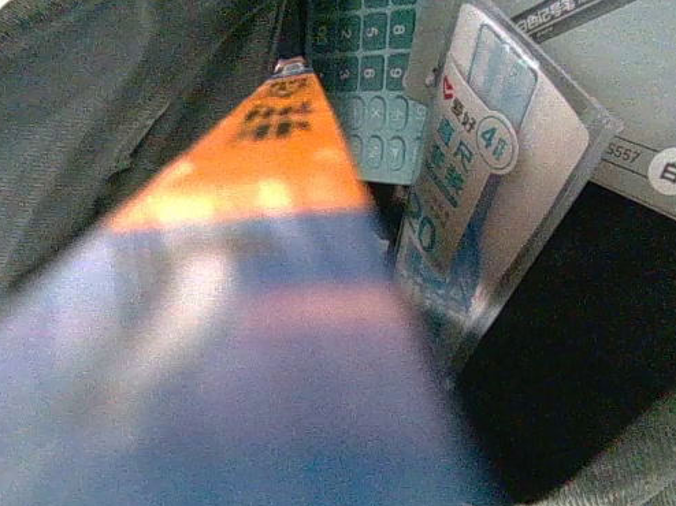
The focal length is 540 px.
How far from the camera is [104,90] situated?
0.241 metres

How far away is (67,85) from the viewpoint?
0.237 meters

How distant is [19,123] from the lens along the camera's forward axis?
23.1 cm

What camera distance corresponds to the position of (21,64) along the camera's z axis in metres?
0.231
